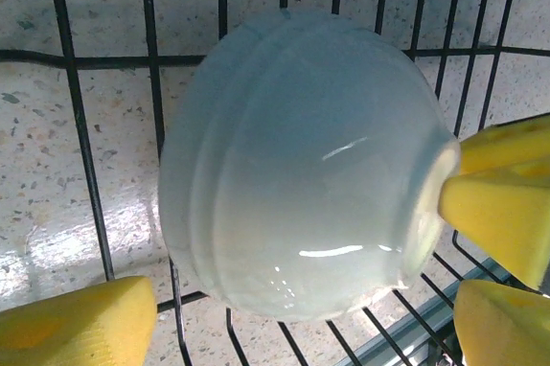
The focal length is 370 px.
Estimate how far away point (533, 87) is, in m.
0.308
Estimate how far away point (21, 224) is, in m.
0.147
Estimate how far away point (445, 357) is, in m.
0.380
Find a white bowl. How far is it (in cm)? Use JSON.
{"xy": [309, 156], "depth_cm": 10.0}
